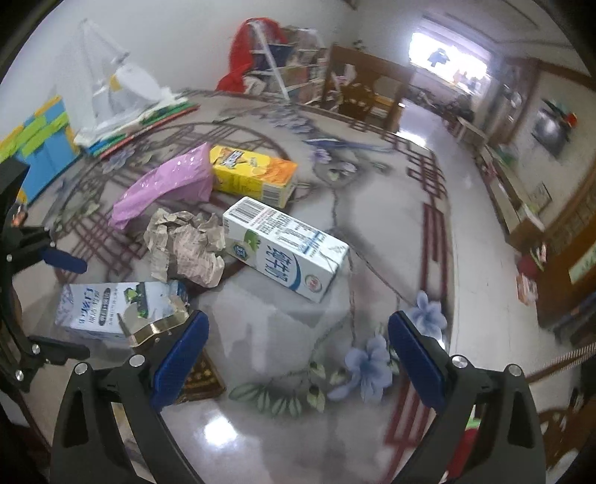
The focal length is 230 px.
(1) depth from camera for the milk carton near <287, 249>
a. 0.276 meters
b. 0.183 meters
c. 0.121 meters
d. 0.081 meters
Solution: b
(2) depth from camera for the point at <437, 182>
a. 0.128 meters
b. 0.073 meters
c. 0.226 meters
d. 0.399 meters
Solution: d
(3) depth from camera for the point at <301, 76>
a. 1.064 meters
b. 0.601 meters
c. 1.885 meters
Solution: a
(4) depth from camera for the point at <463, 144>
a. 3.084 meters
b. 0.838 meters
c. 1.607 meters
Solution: a
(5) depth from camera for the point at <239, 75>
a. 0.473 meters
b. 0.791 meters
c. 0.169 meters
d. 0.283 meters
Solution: b
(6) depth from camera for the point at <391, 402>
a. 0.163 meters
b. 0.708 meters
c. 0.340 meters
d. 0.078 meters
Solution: a
